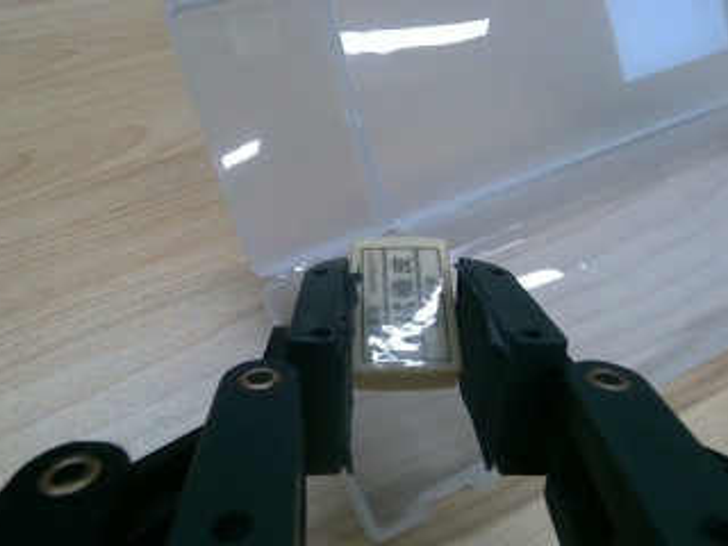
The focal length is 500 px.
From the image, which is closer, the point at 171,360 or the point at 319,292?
the point at 319,292

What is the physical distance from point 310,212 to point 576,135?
10.2cm

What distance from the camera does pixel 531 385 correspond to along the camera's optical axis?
76mm

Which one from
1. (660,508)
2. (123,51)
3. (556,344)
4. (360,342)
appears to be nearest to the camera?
(660,508)

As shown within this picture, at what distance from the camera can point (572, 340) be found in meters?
0.15

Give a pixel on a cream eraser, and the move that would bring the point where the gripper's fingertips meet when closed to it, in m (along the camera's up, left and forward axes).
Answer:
(403, 319), offset (-0.002, -0.001, -0.012)

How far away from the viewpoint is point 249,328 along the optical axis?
0.494 ft

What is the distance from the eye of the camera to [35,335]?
14.5 cm

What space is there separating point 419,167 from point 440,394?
6.9 cm

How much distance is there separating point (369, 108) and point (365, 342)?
0.08m

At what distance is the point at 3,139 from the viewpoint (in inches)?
7.34

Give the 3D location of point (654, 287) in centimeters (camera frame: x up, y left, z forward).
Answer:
(-0.5, -9.7, 16.6)

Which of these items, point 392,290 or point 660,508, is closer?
point 660,508

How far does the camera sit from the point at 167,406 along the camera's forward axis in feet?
0.45

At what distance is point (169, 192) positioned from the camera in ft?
0.58

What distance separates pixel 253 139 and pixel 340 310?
0.07 meters

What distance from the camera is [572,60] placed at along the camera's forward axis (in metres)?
0.17

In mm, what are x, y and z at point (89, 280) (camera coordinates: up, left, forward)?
(-3, 88, 156)
